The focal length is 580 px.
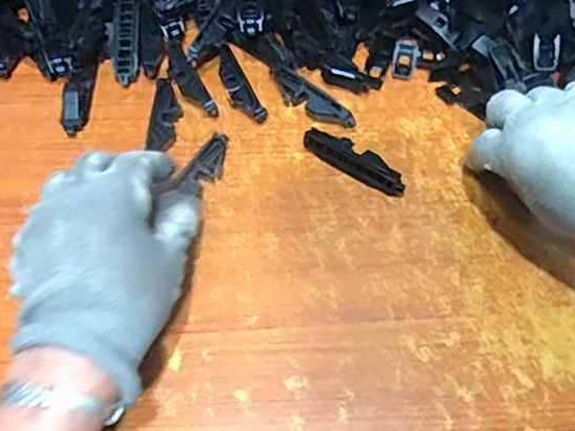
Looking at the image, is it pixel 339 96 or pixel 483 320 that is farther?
pixel 339 96

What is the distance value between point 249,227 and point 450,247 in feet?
0.450

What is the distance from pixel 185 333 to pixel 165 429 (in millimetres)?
57

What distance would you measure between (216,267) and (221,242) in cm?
1.9

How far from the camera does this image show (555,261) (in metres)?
0.382

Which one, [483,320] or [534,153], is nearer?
[534,153]

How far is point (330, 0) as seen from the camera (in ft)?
1.571

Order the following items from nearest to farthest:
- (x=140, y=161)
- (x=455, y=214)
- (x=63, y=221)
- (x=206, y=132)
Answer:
(x=63, y=221) < (x=140, y=161) < (x=455, y=214) < (x=206, y=132)

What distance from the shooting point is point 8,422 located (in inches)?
10.55

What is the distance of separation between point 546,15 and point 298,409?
1.155ft

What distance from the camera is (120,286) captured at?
0.976ft

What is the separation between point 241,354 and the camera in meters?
0.355

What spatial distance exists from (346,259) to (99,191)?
0.162m

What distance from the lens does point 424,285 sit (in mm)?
375

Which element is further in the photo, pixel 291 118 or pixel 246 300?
pixel 291 118

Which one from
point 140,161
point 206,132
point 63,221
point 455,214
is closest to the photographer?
point 63,221

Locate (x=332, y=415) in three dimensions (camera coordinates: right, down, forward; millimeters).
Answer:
(26, 115, 334)

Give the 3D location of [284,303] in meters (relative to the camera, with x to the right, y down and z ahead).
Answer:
(-0.002, 0.056, 0.372)

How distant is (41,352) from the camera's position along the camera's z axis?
286mm

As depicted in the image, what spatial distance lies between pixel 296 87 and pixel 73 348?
10.06 inches

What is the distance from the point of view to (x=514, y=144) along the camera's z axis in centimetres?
33.3

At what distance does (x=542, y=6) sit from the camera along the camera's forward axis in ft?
1.477

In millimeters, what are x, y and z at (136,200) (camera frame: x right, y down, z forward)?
(-82, -8, 323)
